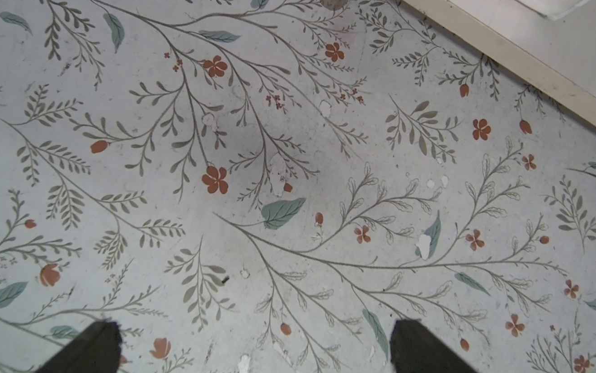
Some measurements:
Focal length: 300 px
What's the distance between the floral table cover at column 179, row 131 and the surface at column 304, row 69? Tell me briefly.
Just about 0.099 m.
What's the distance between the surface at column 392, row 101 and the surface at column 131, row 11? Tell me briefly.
Just about 0.199 m.
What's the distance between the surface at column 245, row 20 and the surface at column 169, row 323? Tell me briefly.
Just about 0.201 m.
